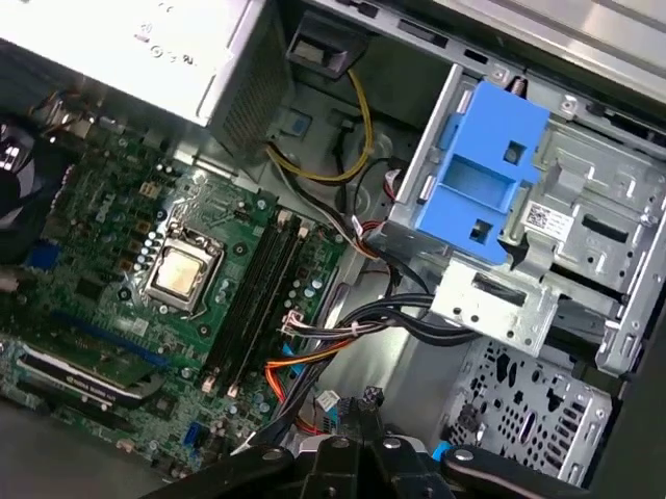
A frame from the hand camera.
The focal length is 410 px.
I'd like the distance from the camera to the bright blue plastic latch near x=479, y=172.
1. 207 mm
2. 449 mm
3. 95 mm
1
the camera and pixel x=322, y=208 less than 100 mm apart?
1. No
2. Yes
1
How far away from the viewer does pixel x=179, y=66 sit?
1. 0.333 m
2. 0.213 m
2
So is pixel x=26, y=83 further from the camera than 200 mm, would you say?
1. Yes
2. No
1
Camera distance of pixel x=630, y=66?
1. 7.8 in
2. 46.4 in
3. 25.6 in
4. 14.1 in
1
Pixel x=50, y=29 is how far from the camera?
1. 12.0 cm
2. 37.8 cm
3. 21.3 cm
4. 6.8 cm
3
